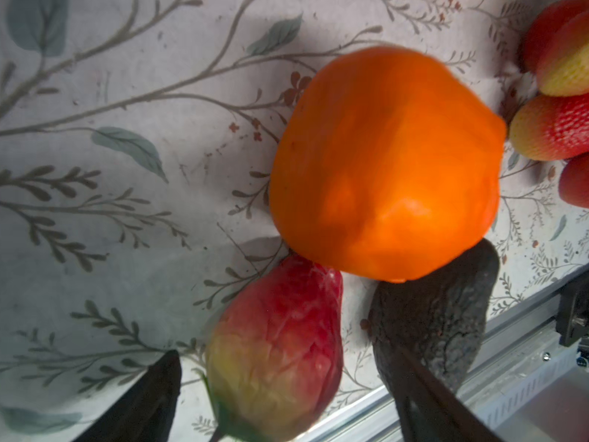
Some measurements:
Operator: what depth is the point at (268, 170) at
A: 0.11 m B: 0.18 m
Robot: A
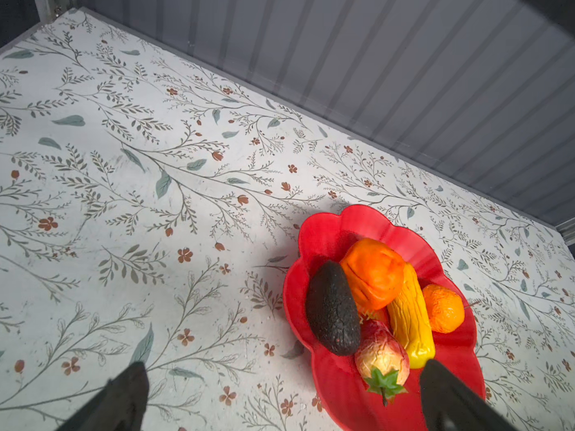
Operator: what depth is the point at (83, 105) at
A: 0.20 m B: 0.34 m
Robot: B
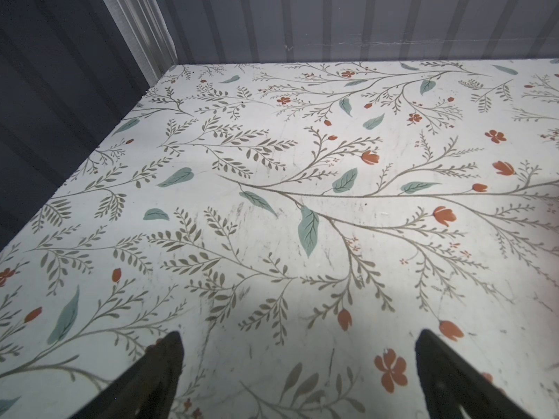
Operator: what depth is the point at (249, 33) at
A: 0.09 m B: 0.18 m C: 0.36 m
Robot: C
